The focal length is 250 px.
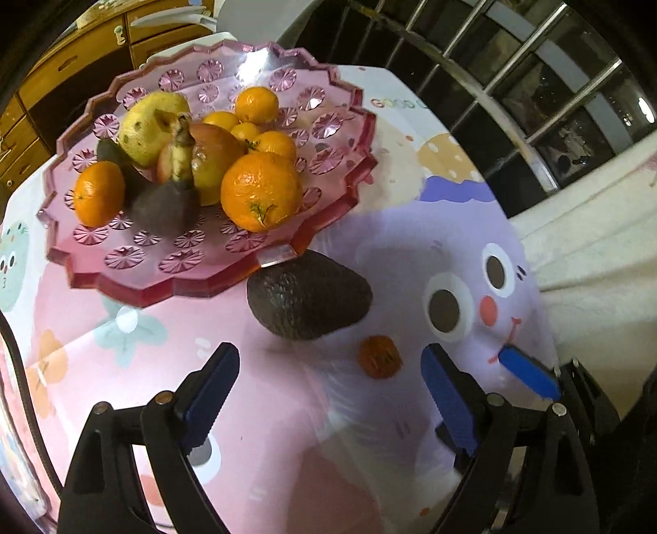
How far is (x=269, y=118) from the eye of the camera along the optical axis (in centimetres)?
18.7

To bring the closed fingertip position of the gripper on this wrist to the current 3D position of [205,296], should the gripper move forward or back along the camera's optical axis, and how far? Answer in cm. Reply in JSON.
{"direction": "back", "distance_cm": 2.5}

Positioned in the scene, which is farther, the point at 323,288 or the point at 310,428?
the point at 310,428

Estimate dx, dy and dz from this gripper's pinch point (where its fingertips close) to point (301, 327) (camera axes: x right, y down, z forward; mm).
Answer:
(-14, -8, 8)

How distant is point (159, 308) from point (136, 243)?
2.03 inches

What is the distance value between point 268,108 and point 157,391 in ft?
0.802

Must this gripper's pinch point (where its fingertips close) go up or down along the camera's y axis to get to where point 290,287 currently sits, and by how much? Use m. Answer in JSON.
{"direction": "up", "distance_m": 0.030}

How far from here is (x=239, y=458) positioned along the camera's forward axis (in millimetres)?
144

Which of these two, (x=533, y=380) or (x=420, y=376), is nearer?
(x=533, y=380)

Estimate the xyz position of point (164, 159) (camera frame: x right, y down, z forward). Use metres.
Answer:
(-0.114, -0.083, 0.136)

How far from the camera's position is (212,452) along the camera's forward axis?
0.140 metres

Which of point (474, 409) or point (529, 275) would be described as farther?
point (529, 275)

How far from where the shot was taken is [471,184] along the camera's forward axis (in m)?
0.281

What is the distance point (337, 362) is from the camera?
18.2 cm

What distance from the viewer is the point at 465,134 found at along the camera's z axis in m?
0.385

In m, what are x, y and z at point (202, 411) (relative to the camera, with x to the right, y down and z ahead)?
(-0.043, 0.046, 0.071)

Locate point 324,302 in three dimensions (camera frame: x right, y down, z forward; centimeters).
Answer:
(-0.2, 1.3, 13.9)

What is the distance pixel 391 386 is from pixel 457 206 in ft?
0.693

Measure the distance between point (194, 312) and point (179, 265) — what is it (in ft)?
0.174

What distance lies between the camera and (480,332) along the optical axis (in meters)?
0.223

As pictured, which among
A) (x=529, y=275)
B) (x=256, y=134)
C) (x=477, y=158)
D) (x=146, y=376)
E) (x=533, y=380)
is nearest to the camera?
(x=533, y=380)

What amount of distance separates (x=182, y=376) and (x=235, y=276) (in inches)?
3.99

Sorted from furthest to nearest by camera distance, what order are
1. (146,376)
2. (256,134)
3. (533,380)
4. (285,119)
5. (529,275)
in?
(529,275) → (285,119) → (256,134) → (146,376) → (533,380)

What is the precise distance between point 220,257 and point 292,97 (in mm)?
179

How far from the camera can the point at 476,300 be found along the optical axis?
23.1 cm

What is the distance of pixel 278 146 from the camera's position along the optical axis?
0.542 ft

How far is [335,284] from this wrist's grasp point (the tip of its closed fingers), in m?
0.035
